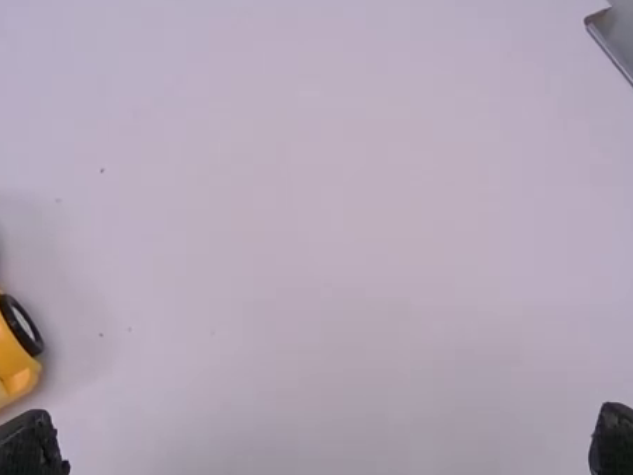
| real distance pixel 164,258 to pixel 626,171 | 9.7 inches |
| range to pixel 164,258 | 9.5 inches |
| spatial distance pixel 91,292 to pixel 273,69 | 5.6 inches |
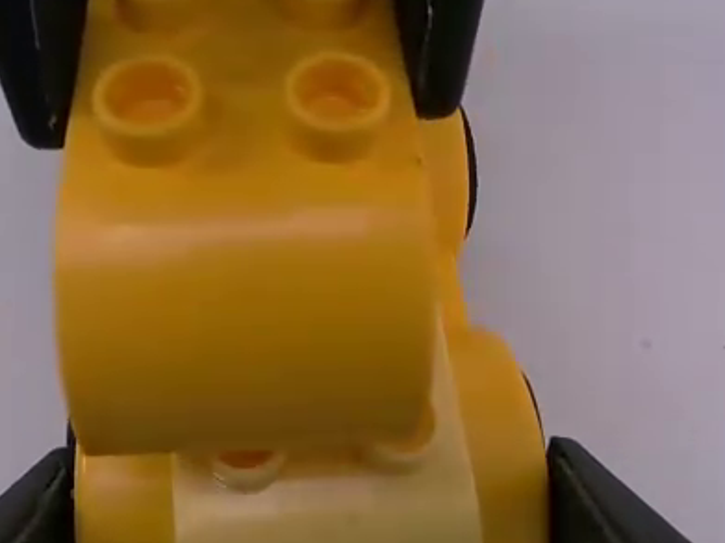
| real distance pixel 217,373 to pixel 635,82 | 5.0 inches |
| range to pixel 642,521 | 2.9 inches |
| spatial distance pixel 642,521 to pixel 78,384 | 2.2 inches |
